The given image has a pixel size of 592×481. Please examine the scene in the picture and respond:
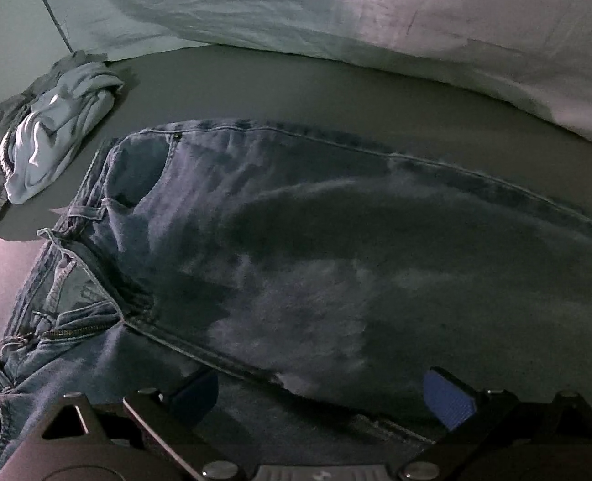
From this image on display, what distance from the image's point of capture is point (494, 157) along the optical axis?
0.292 metres

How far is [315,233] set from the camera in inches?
9.13

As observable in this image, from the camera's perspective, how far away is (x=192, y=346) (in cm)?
20.9

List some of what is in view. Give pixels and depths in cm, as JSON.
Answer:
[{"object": "jeans", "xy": [367, 251], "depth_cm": 22.9}, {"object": "pale carrot-print duvet", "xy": [481, 18], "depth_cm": 26.7}, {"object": "bed", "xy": [276, 73], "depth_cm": 41.3}, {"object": "crumpled pale-blue garment", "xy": [52, 142], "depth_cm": 34.4}]

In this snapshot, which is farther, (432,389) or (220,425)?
(220,425)

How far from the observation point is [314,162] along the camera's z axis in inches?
10.29

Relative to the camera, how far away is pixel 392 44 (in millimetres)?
348

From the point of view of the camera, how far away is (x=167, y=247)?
23.9 cm

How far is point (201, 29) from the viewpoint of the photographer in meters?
0.455

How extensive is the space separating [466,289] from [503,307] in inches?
1.24

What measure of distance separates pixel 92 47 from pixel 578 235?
878 millimetres

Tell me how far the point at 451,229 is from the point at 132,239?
0.811 feet

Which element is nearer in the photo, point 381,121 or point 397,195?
point 397,195

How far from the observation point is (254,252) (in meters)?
0.232

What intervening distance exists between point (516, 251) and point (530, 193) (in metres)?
0.071

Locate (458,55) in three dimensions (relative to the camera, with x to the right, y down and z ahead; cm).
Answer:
(18.3, -22.7, 32.3)

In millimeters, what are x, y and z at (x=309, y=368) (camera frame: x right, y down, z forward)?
(8, 78, 196)
